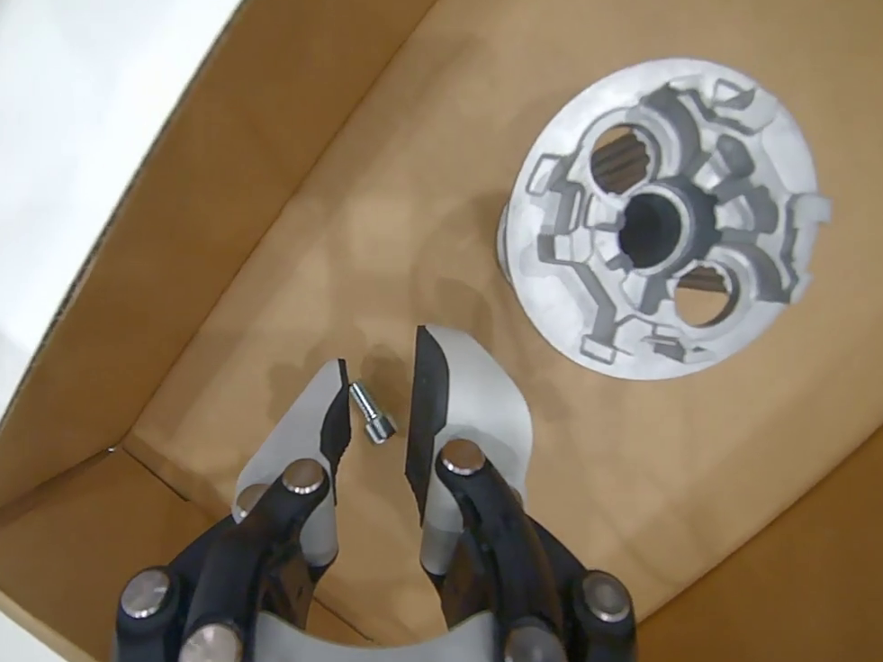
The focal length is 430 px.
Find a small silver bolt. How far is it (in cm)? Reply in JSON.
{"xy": [371, 414], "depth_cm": 14.7}
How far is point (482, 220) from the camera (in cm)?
13.5
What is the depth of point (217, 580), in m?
0.07
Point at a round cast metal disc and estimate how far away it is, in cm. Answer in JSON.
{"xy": [661, 215], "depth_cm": 8.2}
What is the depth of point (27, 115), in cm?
14.0
